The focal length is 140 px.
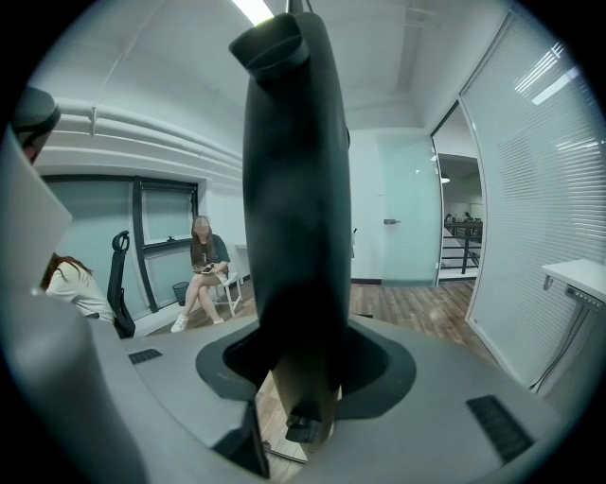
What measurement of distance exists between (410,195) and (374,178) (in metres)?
0.594

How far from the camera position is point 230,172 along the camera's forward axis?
7.098 feet

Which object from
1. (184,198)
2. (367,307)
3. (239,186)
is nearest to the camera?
(367,307)

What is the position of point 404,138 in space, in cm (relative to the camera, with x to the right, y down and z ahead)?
(155.0, -160.2, 164.8)

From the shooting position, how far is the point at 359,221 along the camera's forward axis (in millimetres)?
2120

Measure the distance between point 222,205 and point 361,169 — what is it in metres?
2.285

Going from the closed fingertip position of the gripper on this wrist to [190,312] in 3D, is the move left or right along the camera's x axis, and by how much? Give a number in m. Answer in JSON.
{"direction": "left", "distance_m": 1.528}

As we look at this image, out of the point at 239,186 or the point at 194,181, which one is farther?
the point at 239,186

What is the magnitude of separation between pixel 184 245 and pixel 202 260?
2.458 ft

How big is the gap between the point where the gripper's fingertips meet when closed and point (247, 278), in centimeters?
291.9

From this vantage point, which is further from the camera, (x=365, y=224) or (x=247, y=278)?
(x=247, y=278)

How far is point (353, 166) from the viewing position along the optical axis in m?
2.023

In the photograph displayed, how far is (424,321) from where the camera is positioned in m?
1.117

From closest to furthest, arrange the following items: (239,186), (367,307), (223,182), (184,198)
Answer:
1. (367,307)
2. (184,198)
3. (223,182)
4. (239,186)

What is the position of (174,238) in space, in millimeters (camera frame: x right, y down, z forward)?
(-1875, -47, 1650)

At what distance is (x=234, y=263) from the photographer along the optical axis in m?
2.386

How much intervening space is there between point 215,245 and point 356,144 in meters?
2.502

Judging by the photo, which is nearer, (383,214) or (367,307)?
(367,307)

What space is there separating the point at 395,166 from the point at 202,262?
2.891 meters

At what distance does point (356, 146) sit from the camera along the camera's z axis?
195.4 cm

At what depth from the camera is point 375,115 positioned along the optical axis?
5.780 ft

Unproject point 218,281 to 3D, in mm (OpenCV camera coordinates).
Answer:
(-935, 428, 1388)

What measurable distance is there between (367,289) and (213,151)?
9.713 ft

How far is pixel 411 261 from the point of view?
188.2cm

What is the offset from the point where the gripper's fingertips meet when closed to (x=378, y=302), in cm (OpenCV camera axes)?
(97.5, 73.6, 156.6)

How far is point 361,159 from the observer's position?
1959mm

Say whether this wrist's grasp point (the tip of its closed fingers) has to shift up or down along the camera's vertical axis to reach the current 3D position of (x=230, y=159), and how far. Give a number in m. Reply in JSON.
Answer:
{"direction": "up", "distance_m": 1.275}
